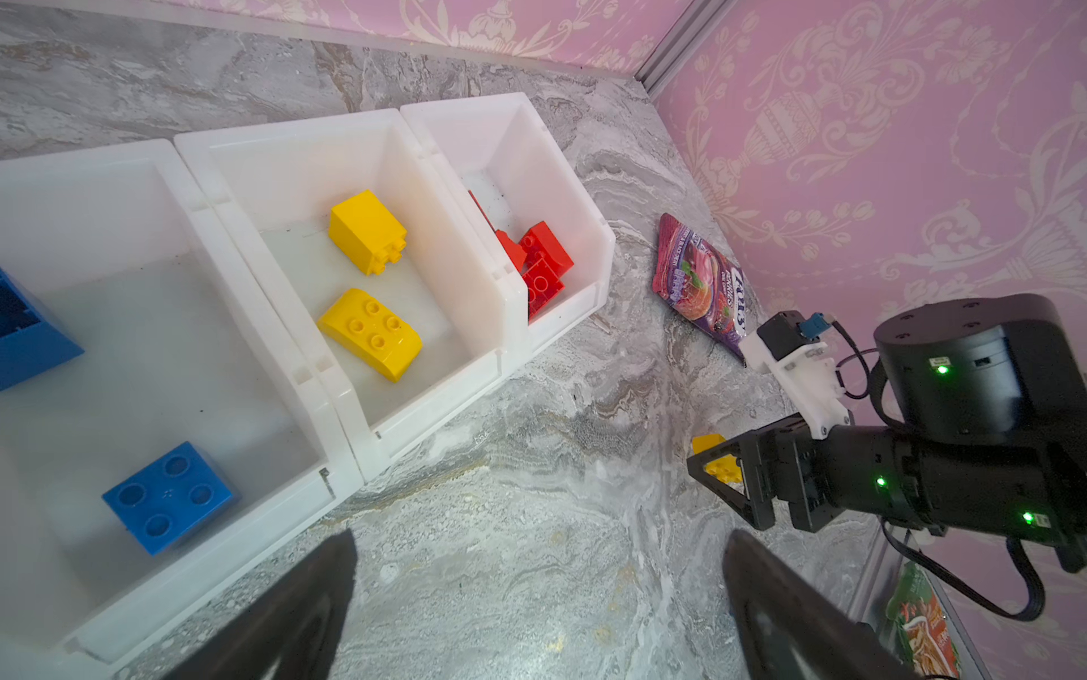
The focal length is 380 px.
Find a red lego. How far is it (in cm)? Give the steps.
Location: (541, 244)
Edge pixels: (527, 231), (560, 276)
Apparent size = √((560 − 527)² + (276 − 231)²) = 56 px
Physical size ≈ 4.8 cm
Distance = focal length × physical size / apparent size = 380 × 4.8 / 56 = 32.6 cm
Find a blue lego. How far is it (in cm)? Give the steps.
Location: (175, 492)
Edge pixels: (147, 466), (190, 529)
Apparent size = √((190 − 147)² + (529 − 466)²) = 76 px
Physical size ≈ 3.2 cm
Distance = focal length × physical size / apparent size = 380 × 3.2 / 76 = 16.0 cm
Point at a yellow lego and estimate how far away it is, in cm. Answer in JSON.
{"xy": [360, 322], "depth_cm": 24.9}
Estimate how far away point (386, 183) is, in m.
0.276
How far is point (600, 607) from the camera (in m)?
0.290
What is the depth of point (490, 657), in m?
0.243
